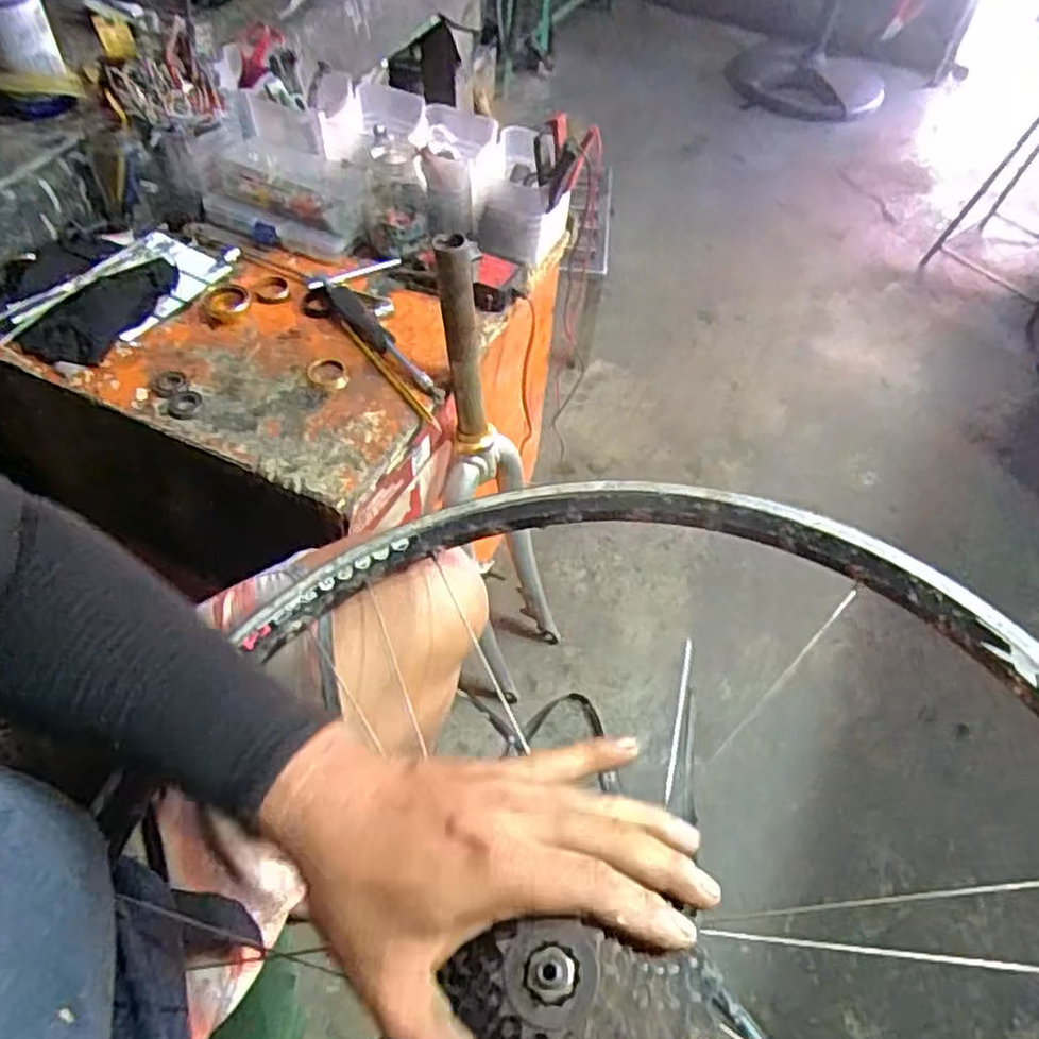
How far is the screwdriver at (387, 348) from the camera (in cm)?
75.6
